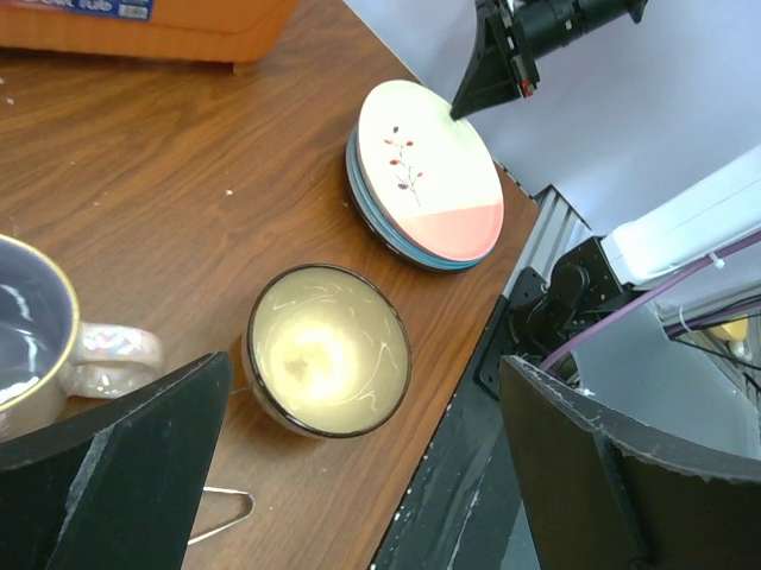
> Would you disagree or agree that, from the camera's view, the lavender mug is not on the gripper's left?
disagree
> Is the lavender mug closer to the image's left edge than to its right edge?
yes
